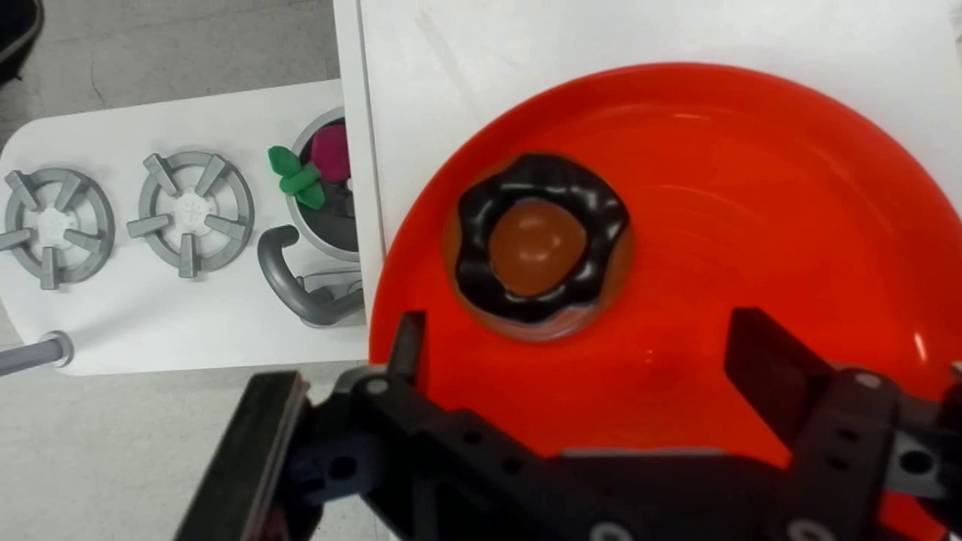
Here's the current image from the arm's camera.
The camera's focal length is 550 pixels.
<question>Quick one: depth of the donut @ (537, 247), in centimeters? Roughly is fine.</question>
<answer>approximately 17 centimeters</answer>
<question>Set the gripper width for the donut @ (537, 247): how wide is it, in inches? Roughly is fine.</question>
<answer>approximately 2 inches</answer>
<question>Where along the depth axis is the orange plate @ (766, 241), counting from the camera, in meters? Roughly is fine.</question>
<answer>approximately 0.18 meters</answer>
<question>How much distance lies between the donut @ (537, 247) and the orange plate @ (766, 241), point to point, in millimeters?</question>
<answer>approximately 76 millimeters</answer>
